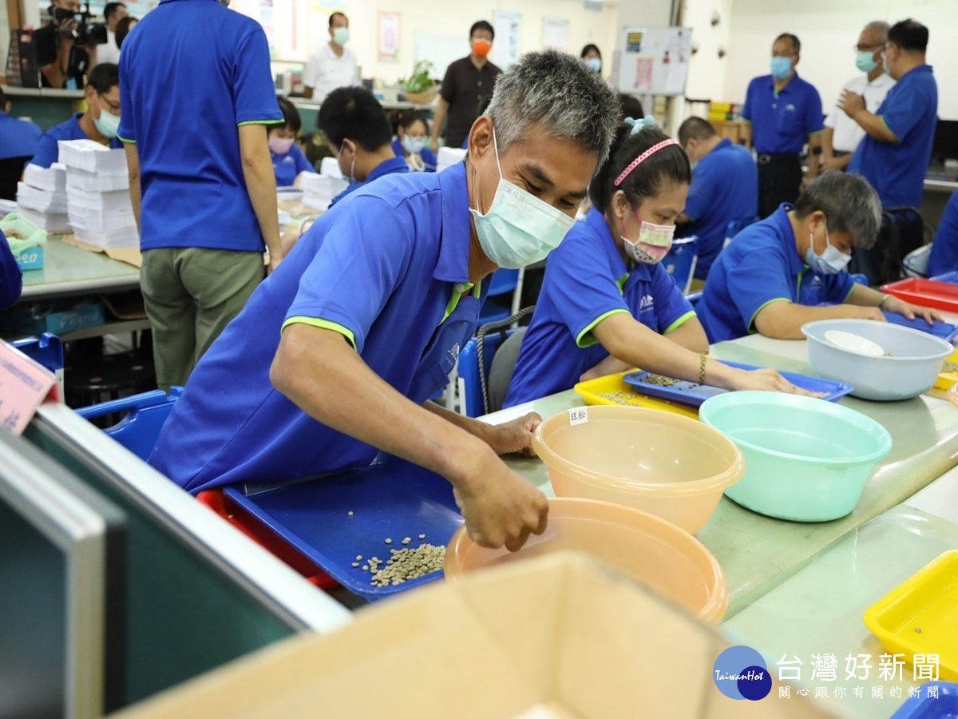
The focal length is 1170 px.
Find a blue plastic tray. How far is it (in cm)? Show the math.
Position in the image: (369, 522)
Edges: (225, 492), (461, 518)
Span in pixels = sqrt((461 - 225)^2 + (518 - 492)^2) = 237 px
Physical span ≈ 30.1 cm
Depth = focal length * physical span / span in pixels = 1170 * 30.1 / 237 = 148.6 cm
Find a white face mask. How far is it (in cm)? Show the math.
Position in the image: (518, 224)
Edges: (492, 129), (544, 258)
Span in pixels = sqrt((544 - 492)^2 + (258 - 129)^2) = 139 px
Physical span ≈ 18.5 cm
Depth = focal length * physical span / span in pixels = 1170 * 18.5 / 139 = 155.7 cm
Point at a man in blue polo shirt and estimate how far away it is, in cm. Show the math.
Position in the image: (399, 315)
Edges: (196, 490), (599, 81)
Span in pixels = sqrt((599 - 196)^2 + (490 - 81)^2) = 574 px
Physical span ≈ 74.2 cm
Depth = focal length * physical span / span in pixels = 1170 * 74.2 / 574 = 151.2 cm
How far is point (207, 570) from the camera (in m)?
0.94
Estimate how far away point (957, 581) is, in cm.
141.6
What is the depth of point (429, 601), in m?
0.88
